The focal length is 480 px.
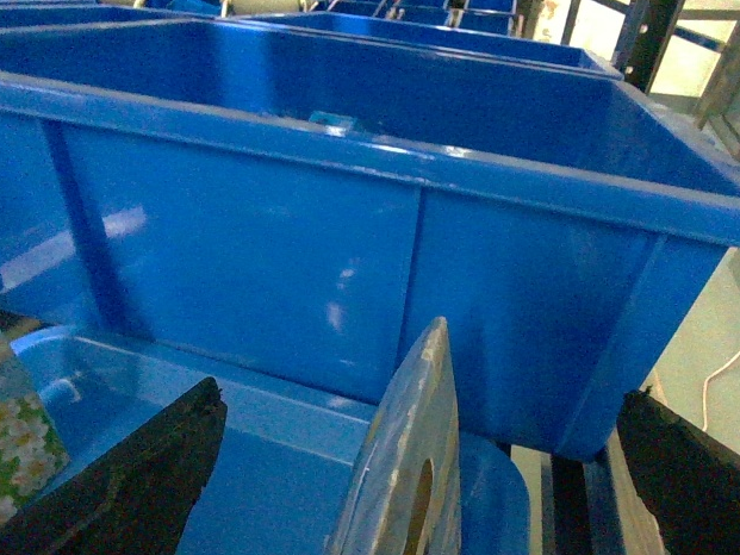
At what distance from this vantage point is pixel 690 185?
23.6 cm

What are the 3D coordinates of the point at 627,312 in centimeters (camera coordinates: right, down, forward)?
(11.8, 1.6, 21.6)

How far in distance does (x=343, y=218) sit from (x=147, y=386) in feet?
0.613

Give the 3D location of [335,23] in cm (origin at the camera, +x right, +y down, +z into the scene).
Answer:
(-6.3, -46.2, 87.2)

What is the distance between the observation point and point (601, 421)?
255 millimetres

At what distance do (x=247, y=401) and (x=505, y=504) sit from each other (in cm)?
15.9

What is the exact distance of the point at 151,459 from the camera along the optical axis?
7.4 centimetres

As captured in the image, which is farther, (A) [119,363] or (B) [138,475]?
(A) [119,363]

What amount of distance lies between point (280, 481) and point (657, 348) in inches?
8.31

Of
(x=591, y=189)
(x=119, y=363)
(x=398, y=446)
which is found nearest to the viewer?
(x=398, y=446)

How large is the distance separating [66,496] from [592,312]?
0.214m

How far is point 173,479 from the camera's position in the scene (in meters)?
0.080

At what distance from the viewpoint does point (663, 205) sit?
18.2 centimetres

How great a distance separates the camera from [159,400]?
12.26 inches

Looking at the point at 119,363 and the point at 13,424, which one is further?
the point at 119,363

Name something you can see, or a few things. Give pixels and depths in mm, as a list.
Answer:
- glossy paper gift bag (398,467): 98 mm

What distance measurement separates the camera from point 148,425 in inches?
3.23

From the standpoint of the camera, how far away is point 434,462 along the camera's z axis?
128 millimetres
